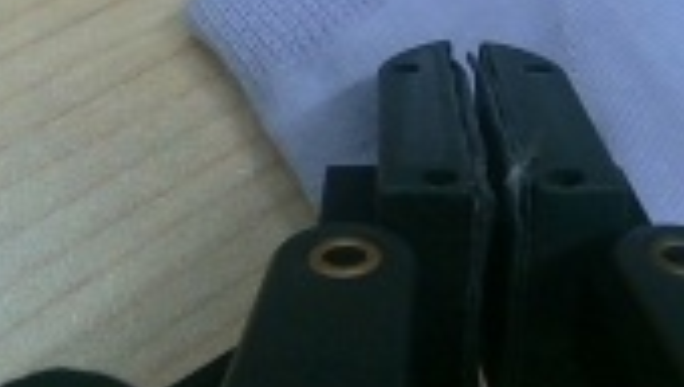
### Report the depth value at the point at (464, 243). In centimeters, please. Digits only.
7.5

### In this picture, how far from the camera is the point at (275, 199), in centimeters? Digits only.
10.6

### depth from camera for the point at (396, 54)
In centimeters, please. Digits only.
9.5

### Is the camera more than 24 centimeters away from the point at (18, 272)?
nope

